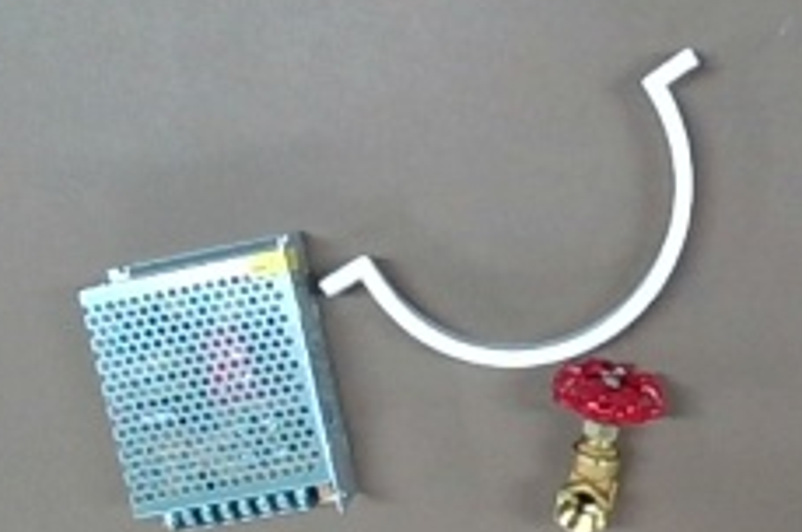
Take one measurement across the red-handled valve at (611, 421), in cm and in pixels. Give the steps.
Actual size: about 7.0 cm
Opposite edges: (611, 362), (611, 516)
Size in pixels = 516 - 362 = 154 px
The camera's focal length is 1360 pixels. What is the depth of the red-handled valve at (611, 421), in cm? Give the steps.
Depth = focal length * actual size / size in pixels = 1360 * 7.0 / 154 = 61.8 cm
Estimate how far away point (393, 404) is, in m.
0.648
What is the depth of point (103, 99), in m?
0.642
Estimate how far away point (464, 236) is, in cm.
63.5
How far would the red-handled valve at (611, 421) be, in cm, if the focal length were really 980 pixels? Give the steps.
Depth = focal length * actual size / size in pixels = 980 * 7.0 / 154 = 44.5 cm
